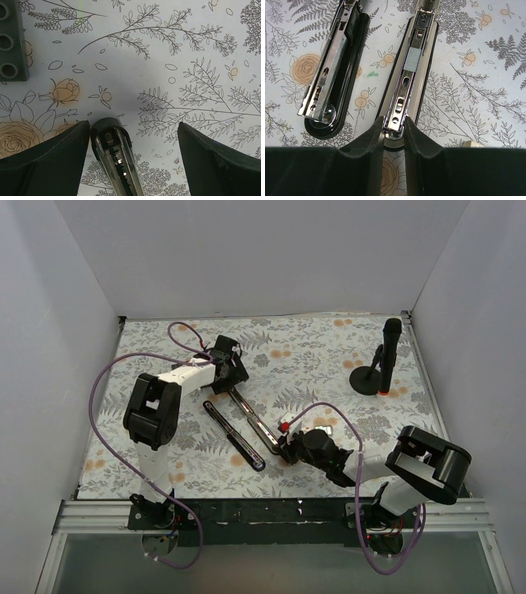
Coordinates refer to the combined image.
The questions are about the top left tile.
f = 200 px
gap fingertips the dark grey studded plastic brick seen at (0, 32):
10.3 cm
